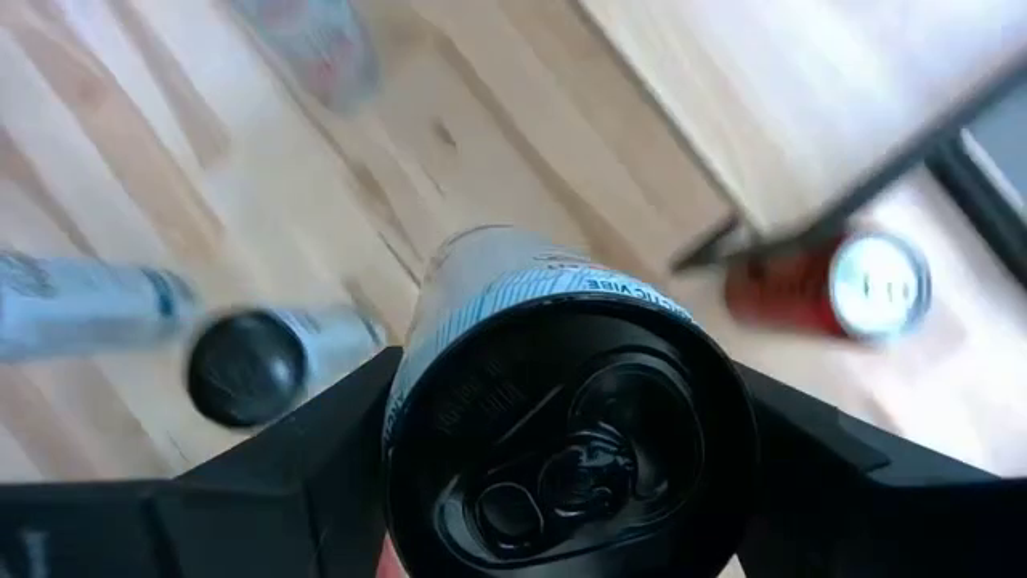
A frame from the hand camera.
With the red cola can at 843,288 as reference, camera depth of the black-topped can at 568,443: closer.
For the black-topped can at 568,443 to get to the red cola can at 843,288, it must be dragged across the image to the right.
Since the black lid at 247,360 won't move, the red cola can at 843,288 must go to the left in the image to meet it.
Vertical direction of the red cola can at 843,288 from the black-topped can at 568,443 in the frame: up
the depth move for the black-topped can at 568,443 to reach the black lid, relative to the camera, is farther
